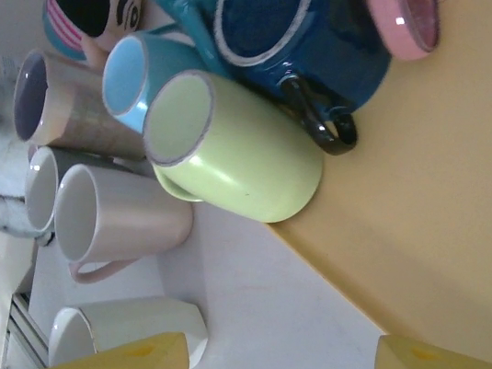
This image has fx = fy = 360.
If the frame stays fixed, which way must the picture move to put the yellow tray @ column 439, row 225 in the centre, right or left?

Left

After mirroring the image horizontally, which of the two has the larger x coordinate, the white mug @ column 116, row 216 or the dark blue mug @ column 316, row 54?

The white mug

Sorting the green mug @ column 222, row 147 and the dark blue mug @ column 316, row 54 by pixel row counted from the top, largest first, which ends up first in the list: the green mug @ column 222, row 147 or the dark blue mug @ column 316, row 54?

The green mug

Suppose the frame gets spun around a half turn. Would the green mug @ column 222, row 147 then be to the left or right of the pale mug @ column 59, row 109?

Left

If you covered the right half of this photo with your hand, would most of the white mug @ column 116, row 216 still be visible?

Yes

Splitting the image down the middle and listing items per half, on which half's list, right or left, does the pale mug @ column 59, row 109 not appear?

Right

